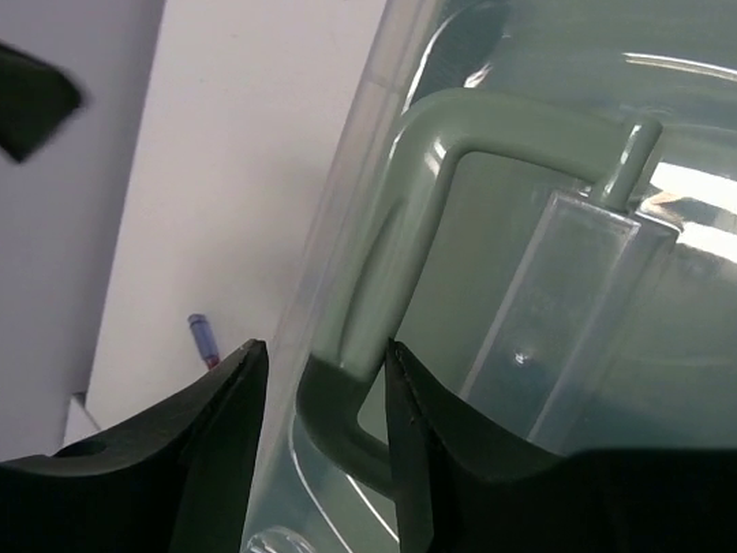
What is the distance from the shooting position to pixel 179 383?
2.077 ft

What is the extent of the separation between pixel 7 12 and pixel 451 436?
73.0 cm

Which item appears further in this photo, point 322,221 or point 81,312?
point 81,312

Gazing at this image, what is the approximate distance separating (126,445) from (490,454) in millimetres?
52

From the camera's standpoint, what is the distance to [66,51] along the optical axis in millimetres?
643

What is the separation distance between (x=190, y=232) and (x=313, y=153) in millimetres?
214

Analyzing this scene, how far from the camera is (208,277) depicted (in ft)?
1.962

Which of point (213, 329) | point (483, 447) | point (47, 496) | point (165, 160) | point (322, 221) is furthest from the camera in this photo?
point (165, 160)

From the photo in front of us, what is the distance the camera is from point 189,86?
633 mm

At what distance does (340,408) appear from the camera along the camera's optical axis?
0.106m

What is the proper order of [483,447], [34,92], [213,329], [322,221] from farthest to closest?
[213,329]
[322,221]
[34,92]
[483,447]

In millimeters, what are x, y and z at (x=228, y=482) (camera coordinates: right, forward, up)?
(-27, 100, -39)

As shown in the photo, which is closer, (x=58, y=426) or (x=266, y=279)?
(x=266, y=279)

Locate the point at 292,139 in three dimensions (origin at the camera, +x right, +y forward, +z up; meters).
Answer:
(-0.073, 0.514, 0.131)

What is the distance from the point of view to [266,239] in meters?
0.534

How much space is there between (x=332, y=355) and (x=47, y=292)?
775mm

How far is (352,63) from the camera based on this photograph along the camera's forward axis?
467 millimetres

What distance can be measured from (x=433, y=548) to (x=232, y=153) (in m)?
0.555

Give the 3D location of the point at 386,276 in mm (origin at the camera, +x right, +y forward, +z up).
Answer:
(3, 104, 0)

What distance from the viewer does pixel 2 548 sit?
4.0cm

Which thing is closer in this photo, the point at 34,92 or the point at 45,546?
the point at 45,546

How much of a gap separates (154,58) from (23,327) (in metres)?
0.416

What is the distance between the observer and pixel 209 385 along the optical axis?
0.347 ft
